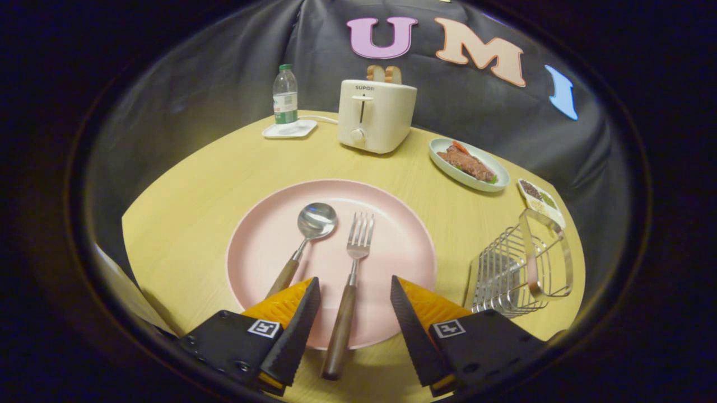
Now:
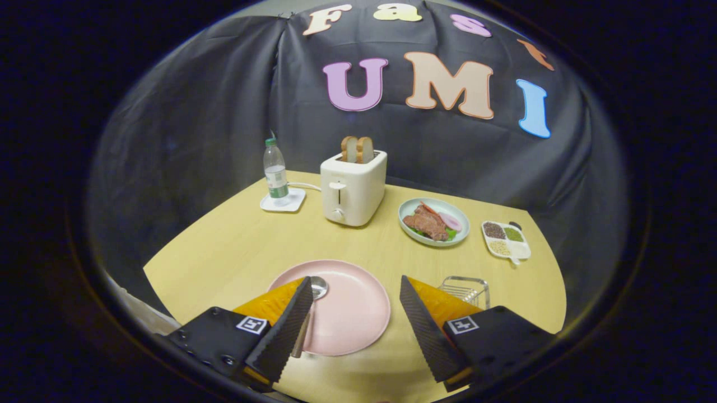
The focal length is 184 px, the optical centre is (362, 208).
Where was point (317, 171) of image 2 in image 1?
[331, 114]
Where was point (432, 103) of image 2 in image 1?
[464, 59]
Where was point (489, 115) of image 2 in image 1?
[522, 83]
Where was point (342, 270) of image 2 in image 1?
[358, 197]
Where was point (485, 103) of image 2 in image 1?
[518, 73]
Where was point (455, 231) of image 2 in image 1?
[495, 177]
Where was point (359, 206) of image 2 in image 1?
[386, 127]
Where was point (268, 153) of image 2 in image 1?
[280, 80]
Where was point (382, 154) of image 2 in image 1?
[413, 88]
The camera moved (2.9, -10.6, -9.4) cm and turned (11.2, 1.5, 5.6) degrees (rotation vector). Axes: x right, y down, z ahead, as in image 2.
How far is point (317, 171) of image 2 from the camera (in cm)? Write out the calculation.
In image 1: (331, 114)
Lens distortion: too large to triangulate
Estimated depth ≈ 88.1 cm
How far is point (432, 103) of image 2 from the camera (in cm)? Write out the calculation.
In image 1: (464, 59)
Lens distortion: too large to triangulate
Estimated depth ≈ 54.3 cm
